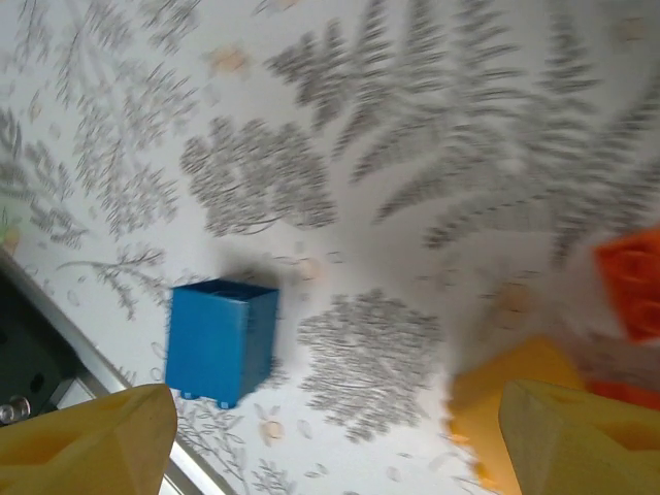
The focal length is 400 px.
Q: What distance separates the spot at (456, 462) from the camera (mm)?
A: about 155mm
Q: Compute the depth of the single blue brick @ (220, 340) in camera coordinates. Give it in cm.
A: about 14.6cm
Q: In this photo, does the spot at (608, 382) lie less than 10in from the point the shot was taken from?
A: yes
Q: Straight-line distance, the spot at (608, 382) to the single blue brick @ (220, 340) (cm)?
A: about 13.9cm
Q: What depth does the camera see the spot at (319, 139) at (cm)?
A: about 16.6cm
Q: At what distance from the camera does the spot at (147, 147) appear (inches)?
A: about 7.4in
